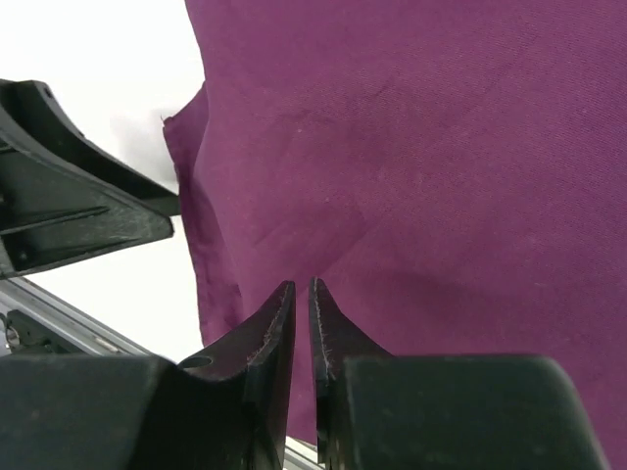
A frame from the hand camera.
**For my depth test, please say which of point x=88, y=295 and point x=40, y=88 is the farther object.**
point x=88, y=295

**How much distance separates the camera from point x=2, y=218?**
7.5 in

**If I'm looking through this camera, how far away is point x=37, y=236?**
8.0 in

